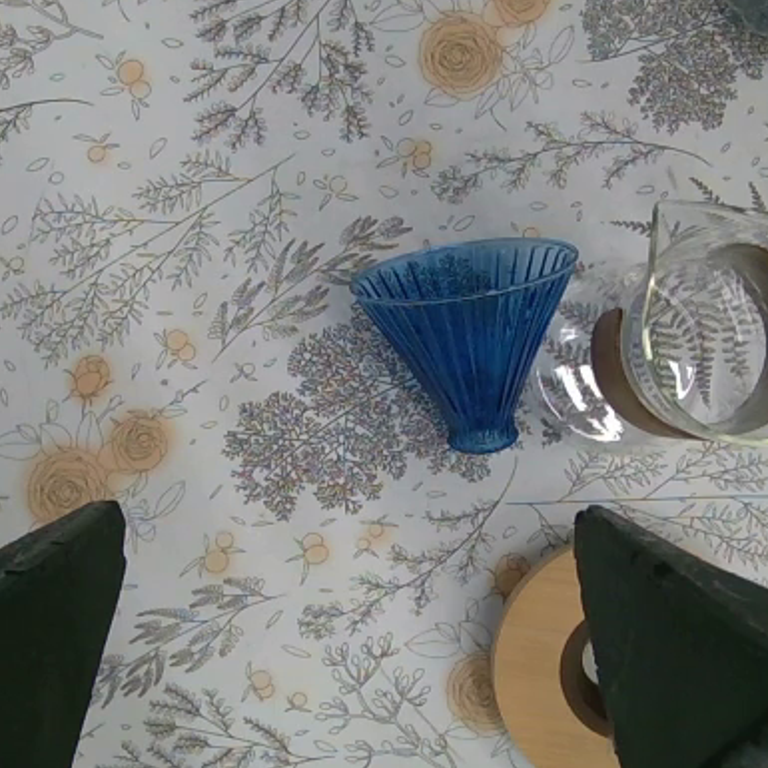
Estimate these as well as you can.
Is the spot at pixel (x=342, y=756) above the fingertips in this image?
No
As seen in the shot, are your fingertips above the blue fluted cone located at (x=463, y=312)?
No
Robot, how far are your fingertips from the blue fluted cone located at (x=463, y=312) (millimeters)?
Approximately 162mm
